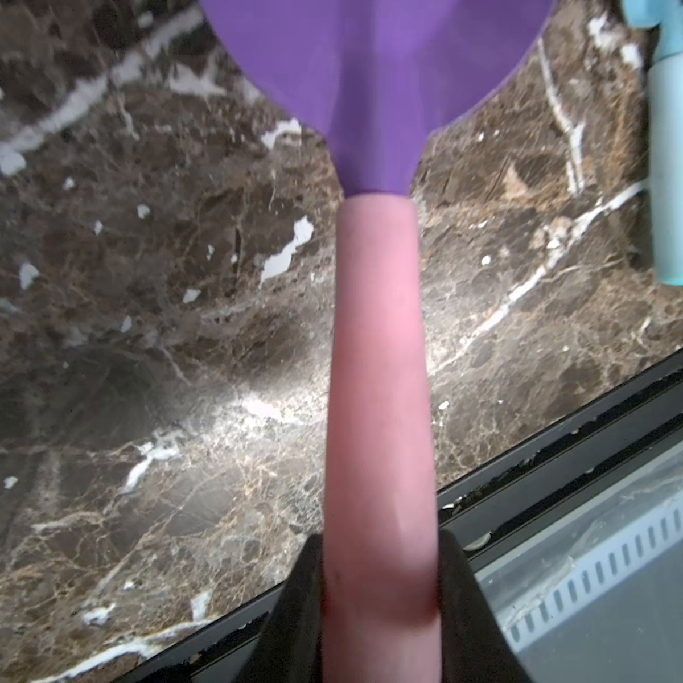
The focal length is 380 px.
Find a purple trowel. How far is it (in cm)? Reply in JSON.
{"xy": [375, 69], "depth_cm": 7.7}
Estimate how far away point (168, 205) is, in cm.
14.7
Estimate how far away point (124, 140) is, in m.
0.140
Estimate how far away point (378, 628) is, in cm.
6.7
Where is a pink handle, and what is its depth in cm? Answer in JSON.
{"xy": [383, 624], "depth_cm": 6.7}
